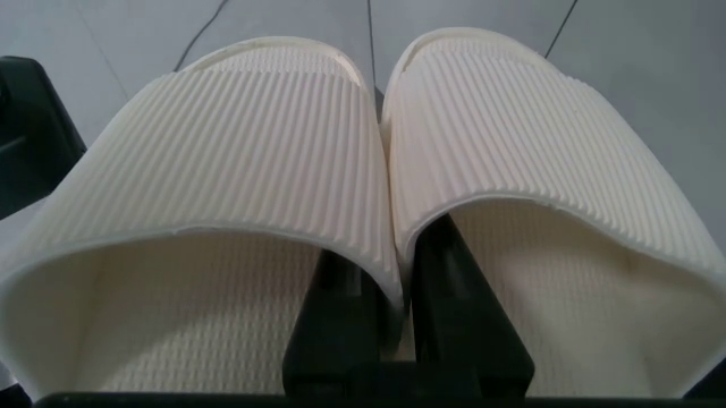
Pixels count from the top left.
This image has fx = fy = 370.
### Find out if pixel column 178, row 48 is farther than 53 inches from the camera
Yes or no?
no

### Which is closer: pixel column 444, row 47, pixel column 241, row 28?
pixel column 444, row 47

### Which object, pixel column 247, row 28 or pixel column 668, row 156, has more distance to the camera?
pixel column 247, row 28

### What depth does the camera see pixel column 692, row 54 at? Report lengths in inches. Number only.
9.0

